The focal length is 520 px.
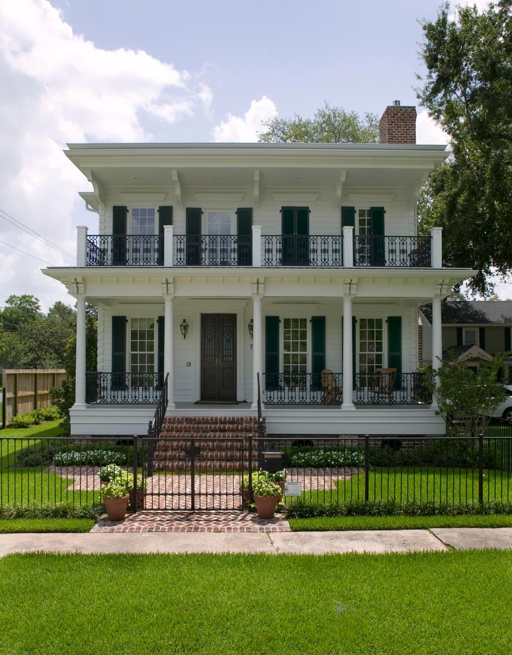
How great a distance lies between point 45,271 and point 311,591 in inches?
447

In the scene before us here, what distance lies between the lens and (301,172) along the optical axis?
48.2 feet

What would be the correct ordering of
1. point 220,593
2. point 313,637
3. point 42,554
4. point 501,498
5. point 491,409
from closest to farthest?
point 313,637 < point 220,593 < point 42,554 < point 501,498 < point 491,409

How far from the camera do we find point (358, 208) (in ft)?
52.7

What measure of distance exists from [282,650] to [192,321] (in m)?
12.2

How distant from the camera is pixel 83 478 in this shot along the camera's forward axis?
37.0 ft

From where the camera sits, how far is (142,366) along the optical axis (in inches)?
627

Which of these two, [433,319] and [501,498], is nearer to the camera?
[501,498]

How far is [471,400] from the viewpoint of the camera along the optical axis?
1266cm

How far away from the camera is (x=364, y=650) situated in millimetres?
4258

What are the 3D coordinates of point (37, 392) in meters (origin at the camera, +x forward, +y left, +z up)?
(20.98, 8.91, -2.63)

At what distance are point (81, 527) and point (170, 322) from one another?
718cm

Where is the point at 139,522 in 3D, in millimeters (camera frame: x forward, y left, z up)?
(7949, 1792, -3007)

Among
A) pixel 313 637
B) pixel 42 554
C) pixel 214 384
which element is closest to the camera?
pixel 313 637

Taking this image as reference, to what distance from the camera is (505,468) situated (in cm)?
1196

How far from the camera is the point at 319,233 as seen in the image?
52.1ft

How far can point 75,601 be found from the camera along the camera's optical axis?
5074mm

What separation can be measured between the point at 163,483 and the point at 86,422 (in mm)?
4511

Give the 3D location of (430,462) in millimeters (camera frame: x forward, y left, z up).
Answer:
(12406, -4215, -3259)

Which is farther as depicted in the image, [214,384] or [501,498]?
[214,384]

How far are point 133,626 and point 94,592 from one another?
0.86 m

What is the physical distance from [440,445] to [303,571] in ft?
25.4

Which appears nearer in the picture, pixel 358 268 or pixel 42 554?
pixel 42 554
